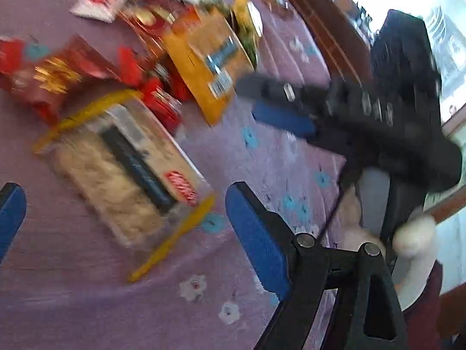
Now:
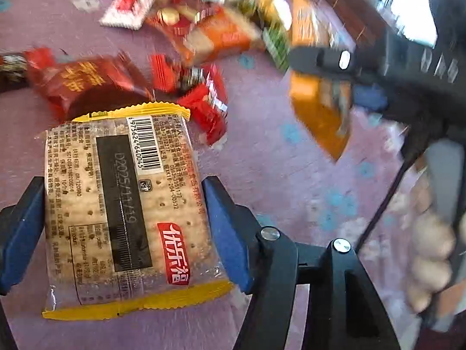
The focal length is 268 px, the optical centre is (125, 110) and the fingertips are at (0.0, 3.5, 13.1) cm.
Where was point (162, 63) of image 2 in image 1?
[130, 57]
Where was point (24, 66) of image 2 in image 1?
out of view
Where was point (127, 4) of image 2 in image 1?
out of view
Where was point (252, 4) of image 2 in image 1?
[227, 9]
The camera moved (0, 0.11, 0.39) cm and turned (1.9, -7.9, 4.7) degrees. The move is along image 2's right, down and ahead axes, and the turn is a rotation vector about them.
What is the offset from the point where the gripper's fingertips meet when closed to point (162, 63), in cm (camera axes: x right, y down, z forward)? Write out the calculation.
Match in image 1: (130, 57)
Lens distortion: small
Corrected for the turn = (130, 57) rotated by (-1.9, 7.9, -4.7) degrees = (163, 64)
Parallax in x = 163 − 162 = 1 px, too small to triangulate
Depth ≈ 19.5 cm
Right of the camera = (x − centre x) × depth ÷ focal length = (162 − 125) × 19.5 ÷ 268 = 2.7 cm
Down from the camera = (y − centre y) × depth ÷ focal length = (63 − 110) × 19.5 ÷ 268 = -3.4 cm
Offset = (right, down, depth) − fingertips = (2.7, -3.4, 19.5) − (0.0, 3.5, 13.1) = (2.7, -6.9, 6.4) cm
Between the fingers? no
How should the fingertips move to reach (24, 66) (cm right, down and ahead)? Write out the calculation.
Match in image 1: out of view, so can't triangulate
Depth ≈ 16.7 cm
Right of the camera ≈ -6.7 cm
Down from the camera ≈ -2.9 cm
Offset = (right, down, depth) − fingertips = (-6.7, -2.9, 16.7) − (0.0, 3.5, 13.1) = (-6.7, -6.4, 3.6) cm
Between the fingers? no
